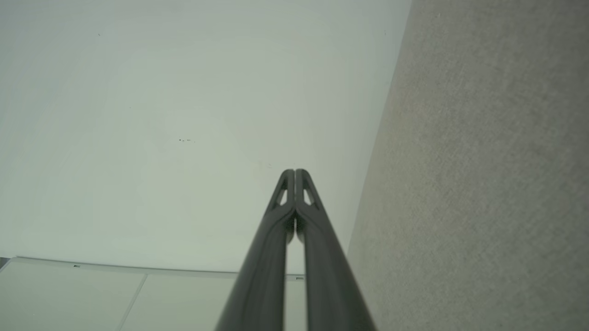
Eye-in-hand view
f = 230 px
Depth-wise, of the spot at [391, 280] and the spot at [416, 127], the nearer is the spot at [416, 127].
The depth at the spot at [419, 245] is 9.6 inches.
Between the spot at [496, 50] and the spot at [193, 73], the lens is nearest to the spot at [496, 50].
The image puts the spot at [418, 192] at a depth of 9.9 inches.
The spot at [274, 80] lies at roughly 22.0 inches from the camera.
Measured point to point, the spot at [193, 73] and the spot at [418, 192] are 22.0 inches apart.
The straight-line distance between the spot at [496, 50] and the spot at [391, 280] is 11.6 inches.
